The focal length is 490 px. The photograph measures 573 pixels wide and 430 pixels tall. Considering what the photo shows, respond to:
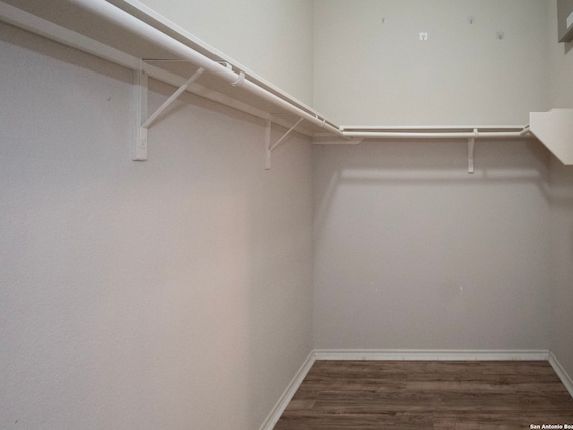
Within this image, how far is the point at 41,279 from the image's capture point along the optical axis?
98 centimetres

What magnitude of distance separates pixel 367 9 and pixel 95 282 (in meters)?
2.99

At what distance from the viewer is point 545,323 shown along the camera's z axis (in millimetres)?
3377

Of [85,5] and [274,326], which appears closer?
[85,5]

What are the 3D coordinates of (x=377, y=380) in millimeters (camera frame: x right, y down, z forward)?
(569, 1036, 3087)

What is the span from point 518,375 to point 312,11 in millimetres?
2790

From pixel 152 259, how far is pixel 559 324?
2839mm

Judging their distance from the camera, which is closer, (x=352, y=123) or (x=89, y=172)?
(x=89, y=172)

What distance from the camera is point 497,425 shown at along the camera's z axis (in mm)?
2459

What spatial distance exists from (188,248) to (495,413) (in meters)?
1.98

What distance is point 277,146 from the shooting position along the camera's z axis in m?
2.58

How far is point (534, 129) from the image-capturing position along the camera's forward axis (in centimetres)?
256

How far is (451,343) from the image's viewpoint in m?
3.46

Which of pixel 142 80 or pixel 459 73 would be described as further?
pixel 459 73

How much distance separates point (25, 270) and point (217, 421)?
112 centimetres

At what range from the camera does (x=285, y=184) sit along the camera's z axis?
9.04 ft

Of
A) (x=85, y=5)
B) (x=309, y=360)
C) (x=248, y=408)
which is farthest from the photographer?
(x=309, y=360)

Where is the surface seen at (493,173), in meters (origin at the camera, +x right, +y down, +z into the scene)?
(1.44, -0.29, 3.40)

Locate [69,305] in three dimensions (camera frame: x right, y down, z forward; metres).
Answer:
(-0.46, 0.19, 1.05)

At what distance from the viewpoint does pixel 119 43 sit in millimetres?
1117

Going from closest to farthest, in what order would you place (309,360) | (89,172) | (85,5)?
(85,5) → (89,172) → (309,360)

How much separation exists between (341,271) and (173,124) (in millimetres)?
2254

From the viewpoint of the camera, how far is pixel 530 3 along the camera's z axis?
332 cm
